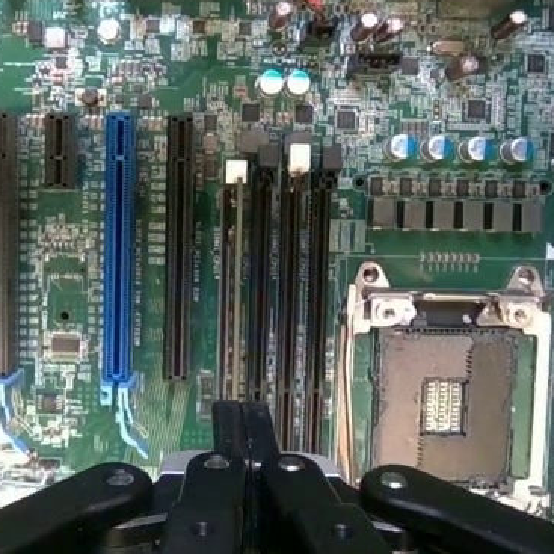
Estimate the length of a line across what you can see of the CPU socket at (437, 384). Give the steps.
True size ~ 6.6 cm
Endpoints: (370, 383), (551, 388)
Size in pixels = sqrt((551 - 370)**2 + (388 - 383)**2) = 181 px
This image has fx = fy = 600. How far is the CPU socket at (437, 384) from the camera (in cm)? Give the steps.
Depth = focal length * true size / size in pixels = 600 * 6.6 / 181 = 21.9 cm
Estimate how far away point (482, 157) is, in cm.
20.1
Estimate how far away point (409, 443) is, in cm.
21.0
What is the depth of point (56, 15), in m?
0.204
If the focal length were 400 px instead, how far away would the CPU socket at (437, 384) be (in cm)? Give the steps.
Depth = focal length * true size / size in pixels = 400 * 6.6 / 181 = 14.6 cm
